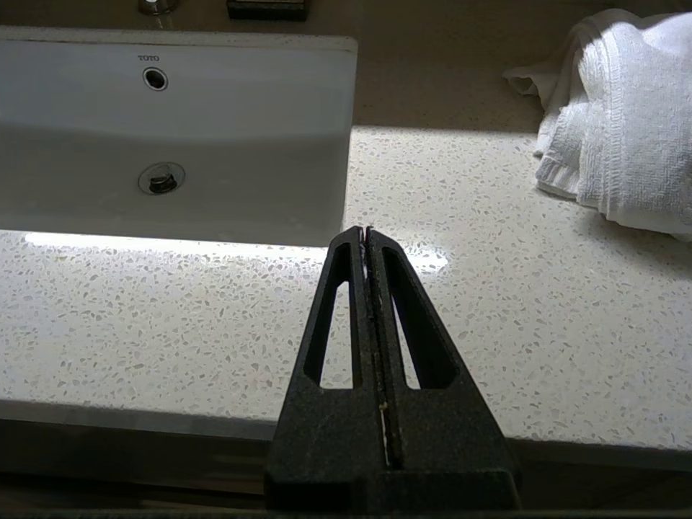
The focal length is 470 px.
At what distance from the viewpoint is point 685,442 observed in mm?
243

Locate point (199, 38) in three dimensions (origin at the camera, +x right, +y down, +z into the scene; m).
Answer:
(-0.167, -0.252, 0.521)

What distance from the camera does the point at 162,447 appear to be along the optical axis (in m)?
0.278

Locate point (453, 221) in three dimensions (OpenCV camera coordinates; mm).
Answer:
(77, -27, 336)

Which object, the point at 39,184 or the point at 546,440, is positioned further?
the point at 39,184

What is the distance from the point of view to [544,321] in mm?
285

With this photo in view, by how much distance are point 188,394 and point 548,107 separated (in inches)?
14.41

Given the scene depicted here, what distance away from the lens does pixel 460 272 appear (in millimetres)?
308

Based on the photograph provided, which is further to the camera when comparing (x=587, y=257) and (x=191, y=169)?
(x=191, y=169)

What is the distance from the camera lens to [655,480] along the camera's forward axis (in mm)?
264

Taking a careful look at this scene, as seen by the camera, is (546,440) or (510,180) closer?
(546,440)

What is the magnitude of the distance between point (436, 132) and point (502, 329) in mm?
194

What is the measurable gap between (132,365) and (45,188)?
41.3 centimetres

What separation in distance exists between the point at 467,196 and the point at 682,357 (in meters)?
0.167

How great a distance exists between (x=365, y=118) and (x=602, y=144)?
19.6 centimetres

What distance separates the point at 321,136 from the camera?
1.946 feet

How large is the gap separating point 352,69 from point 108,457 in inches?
17.85

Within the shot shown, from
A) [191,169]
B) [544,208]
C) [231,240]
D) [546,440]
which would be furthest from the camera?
[191,169]

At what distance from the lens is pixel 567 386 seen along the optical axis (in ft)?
0.857

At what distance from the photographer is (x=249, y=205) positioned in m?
0.547

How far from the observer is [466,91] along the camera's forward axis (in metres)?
0.444

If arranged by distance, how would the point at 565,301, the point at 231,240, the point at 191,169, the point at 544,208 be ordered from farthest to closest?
the point at 191,169 > the point at 231,240 > the point at 544,208 > the point at 565,301

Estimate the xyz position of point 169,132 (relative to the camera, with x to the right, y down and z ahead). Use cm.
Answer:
(-23.4, -16.9, 60.7)
